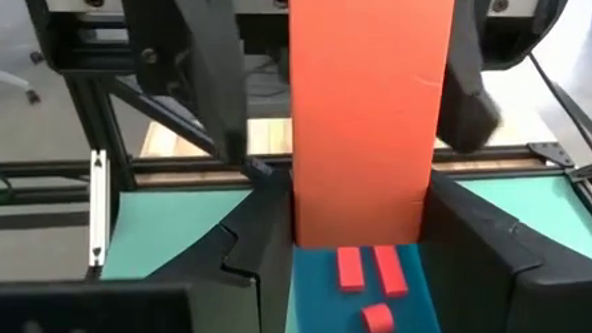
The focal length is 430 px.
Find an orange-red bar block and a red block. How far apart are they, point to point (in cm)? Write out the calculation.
Orange-red bar block: pixel (370, 1), depth ≈ 7.6 cm
Red block: pixel (392, 275), depth ≈ 56.7 cm
Gap in the image plane ≈ 23.8 cm
Depth gap = 56.7 - 7.6 = 49.1 cm
Straight-line distance = √(gap in the image plane² + depth gap²) = √(23.8² + 49.1²) = 54.6 cm
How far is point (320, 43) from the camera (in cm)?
7.9
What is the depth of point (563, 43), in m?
3.05
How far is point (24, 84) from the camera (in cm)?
218.2
